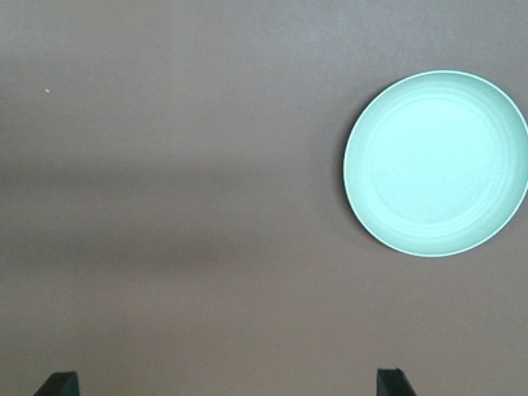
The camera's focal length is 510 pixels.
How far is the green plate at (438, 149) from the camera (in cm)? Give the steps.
Real size: about 22.3 cm
Edges: (438, 72), (438, 256)
Size in the image = 256 - 72 = 184 px
Distance = focal length * real size / size in the image = 510 * 22.3 / 184 = 61.8 cm
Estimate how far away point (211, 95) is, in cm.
60.9
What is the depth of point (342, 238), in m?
0.640
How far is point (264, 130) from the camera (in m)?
0.616
